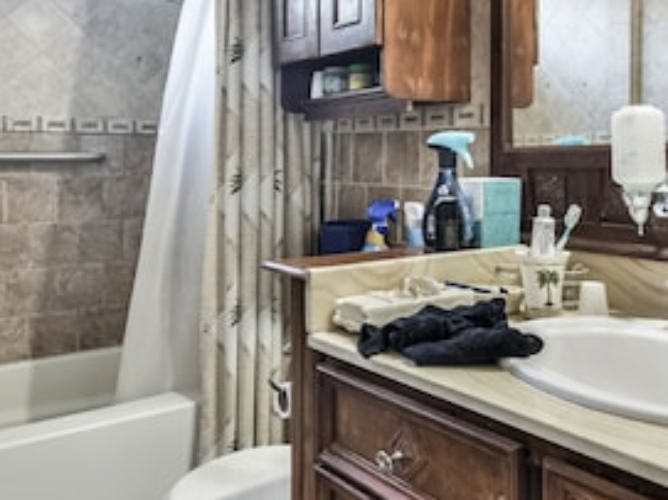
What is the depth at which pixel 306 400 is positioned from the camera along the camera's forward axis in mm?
1262

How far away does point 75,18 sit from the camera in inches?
96.9

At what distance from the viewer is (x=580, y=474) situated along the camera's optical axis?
2.54 ft

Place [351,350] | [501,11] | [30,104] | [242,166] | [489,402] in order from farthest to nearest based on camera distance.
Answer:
[30,104]
[242,166]
[501,11]
[351,350]
[489,402]

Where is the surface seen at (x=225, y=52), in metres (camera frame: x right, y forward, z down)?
(-0.32, 1.99, -0.60)

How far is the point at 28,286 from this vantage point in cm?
250

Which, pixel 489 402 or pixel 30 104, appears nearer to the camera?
pixel 489 402

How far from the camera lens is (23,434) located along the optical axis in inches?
71.6

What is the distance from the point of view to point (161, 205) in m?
2.21

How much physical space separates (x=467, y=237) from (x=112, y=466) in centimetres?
117

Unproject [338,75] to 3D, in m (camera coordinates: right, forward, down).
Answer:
(0.02, 1.88, -0.51)

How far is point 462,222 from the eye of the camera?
1436 millimetres

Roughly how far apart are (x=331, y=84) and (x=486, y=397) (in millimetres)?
1234

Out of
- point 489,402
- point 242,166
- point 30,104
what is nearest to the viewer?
point 489,402

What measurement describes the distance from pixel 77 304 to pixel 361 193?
4.00 feet

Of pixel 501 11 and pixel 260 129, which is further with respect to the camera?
pixel 260 129

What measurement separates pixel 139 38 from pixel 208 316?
1230 mm

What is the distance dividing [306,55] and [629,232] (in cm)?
100

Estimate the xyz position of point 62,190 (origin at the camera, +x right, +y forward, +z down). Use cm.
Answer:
(-99, 253, -23)

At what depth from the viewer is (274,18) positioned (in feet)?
6.59

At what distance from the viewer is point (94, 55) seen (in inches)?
99.3

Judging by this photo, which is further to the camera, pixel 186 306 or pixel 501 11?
pixel 186 306

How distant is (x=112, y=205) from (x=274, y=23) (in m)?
1.05
